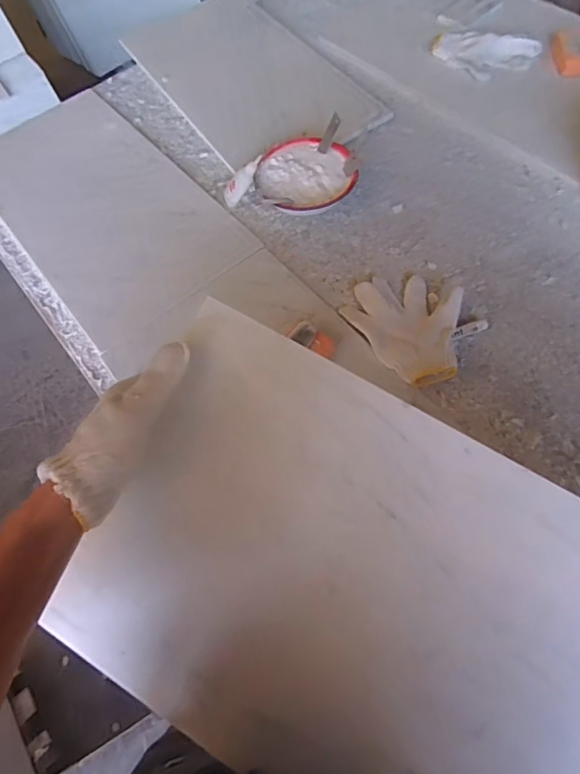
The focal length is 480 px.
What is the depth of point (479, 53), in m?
0.922
